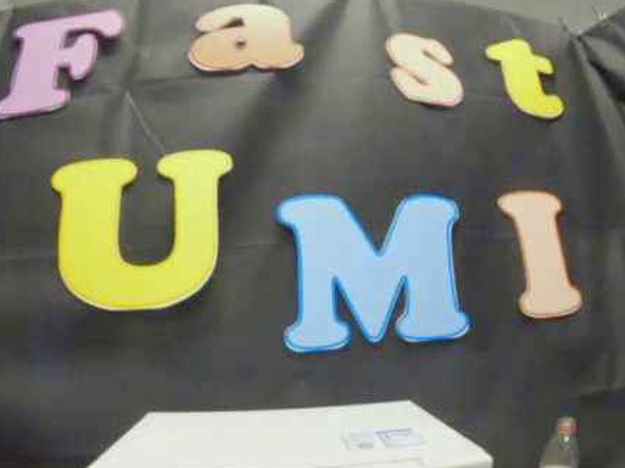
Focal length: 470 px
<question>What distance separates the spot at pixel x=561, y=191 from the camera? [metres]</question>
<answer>About 1.052m.</answer>
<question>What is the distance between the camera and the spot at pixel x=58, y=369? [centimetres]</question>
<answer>It's 71.6cm away.</answer>
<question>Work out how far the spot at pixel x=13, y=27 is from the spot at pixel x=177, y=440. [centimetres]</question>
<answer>About 124.2cm, straight-line.</answer>
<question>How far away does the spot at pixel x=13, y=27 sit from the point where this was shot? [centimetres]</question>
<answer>That's 95.2cm.</answer>
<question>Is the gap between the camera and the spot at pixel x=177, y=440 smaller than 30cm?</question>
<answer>no</answer>
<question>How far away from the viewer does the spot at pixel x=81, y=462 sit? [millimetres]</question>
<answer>678mm or so.</answer>
